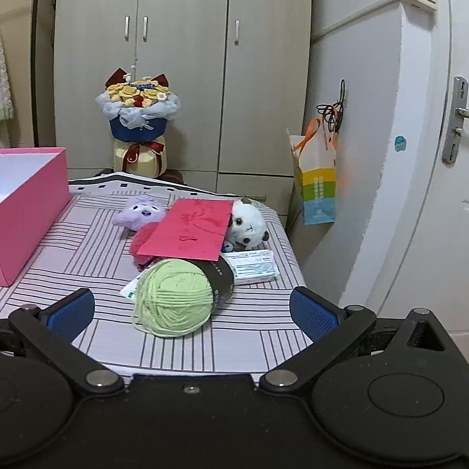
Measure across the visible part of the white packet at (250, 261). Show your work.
Actual size ≈ 4.5 cm
Edge pixels: (249, 250), (253, 283)
Size in the image = √((253 - 249)² + (283 - 250)²) = 33 px
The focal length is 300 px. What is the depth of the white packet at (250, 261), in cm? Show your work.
Depth = focal length × actual size / size in the image = 300 × 4.5 / 33 = 40.9 cm
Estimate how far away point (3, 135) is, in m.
1.22
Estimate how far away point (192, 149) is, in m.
1.24
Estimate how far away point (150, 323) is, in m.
0.30
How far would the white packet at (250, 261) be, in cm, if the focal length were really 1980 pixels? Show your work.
Depth = focal length × actual size / size in the image = 1980 × 4.5 / 33 = 270.0 cm
